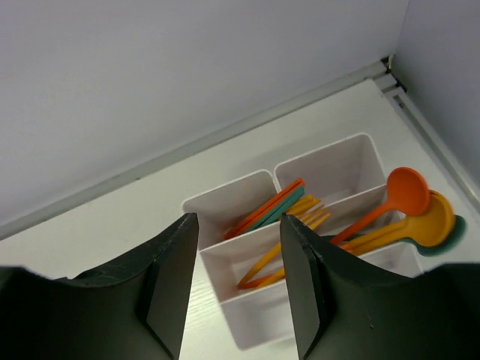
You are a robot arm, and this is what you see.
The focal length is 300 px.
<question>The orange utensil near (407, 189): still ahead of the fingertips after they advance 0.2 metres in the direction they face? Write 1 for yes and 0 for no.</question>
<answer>0</answer>
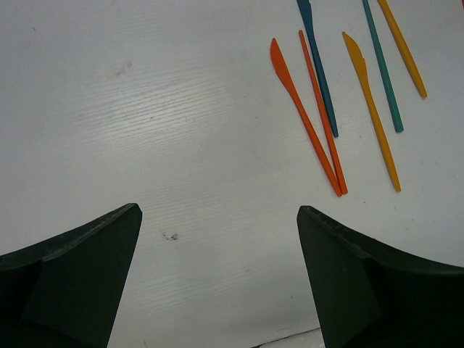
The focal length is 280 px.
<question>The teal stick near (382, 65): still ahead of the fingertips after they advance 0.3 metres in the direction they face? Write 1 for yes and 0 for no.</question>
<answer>0</answer>
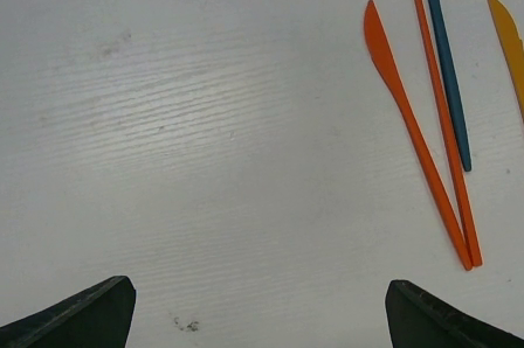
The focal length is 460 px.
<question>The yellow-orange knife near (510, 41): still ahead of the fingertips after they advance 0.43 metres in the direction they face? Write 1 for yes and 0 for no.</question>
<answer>0</answer>
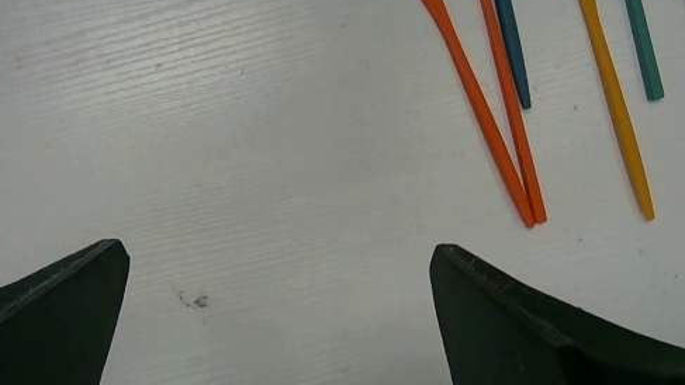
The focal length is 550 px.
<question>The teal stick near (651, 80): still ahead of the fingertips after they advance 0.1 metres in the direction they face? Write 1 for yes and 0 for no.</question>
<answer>1</answer>
